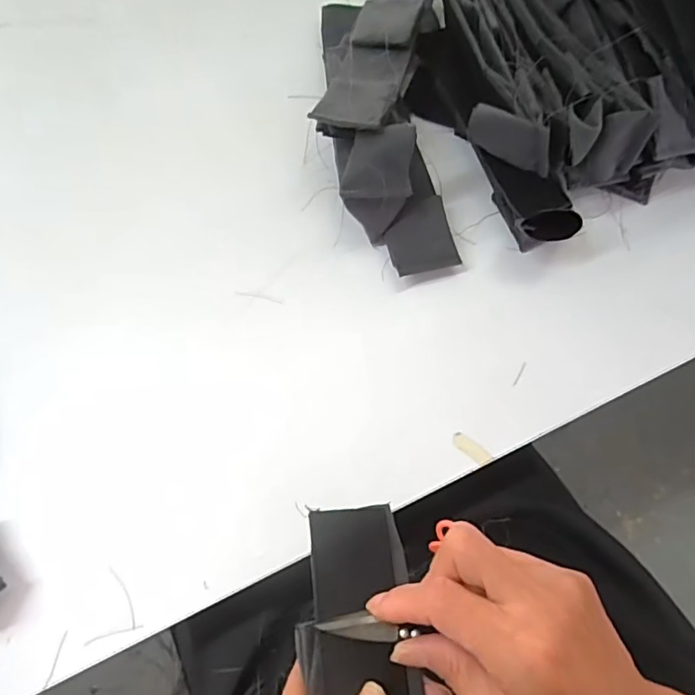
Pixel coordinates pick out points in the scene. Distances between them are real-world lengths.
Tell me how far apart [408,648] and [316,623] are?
1.61 inches

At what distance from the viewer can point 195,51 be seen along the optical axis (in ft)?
1.49

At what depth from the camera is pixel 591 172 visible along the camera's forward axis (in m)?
0.36

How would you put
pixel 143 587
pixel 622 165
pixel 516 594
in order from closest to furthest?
pixel 516 594, pixel 143 587, pixel 622 165

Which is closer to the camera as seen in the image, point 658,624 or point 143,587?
point 143,587

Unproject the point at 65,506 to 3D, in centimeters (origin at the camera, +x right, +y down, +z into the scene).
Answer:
(-17.5, 9.9, 34.9)

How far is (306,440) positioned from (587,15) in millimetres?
344

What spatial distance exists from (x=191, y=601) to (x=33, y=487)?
12.2 centimetres

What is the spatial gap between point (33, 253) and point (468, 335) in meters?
0.31

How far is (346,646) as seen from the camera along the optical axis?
9.65 inches

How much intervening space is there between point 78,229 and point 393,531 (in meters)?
0.31

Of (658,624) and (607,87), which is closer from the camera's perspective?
(607,87)

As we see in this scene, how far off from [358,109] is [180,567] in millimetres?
303

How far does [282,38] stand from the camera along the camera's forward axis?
0.45m

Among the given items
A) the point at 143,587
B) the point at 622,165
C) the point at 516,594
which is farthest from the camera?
the point at 622,165

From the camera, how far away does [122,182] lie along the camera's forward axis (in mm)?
421

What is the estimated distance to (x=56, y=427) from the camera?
0.36m

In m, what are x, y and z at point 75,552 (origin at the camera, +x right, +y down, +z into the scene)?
(-0.164, 0.124, 0.339)

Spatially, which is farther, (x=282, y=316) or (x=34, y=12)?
(x=34, y=12)

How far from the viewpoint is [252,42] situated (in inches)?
17.82

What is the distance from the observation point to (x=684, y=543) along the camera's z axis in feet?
3.54

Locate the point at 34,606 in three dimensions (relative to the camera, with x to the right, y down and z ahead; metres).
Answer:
(-0.184, 0.152, 0.332)

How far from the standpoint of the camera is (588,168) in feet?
1.19
